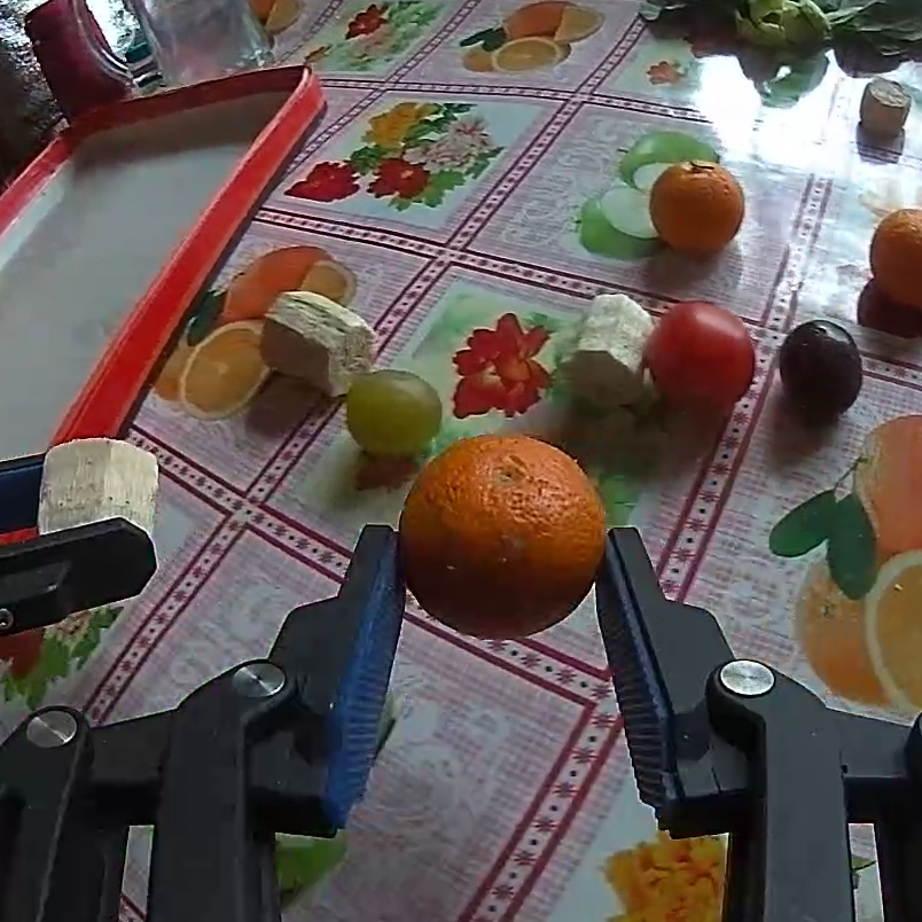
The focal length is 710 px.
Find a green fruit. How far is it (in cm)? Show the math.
Location: (391, 409)
Opposite edges: (345, 413), (442, 413)
Apparent span = 442 − 345 = 97 px
Actual span ≈ 2.8 cm
Depth = focal length × actual span ÷ apparent span = 710 × 2.8 ÷ 97 = 20.5 cm
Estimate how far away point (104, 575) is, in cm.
13.2
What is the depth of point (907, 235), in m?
0.20
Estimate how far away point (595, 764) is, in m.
0.14
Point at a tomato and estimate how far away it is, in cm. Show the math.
Location: (703, 358)
Opposite edges: (652, 334), (752, 377)
Apparent span = √((752 − 652)² + (377 − 334)²) = 109 px
Actual span ≈ 3.0 cm
Depth = focal length × actual span ÷ apparent span = 710 × 3.0 ÷ 109 = 19.5 cm
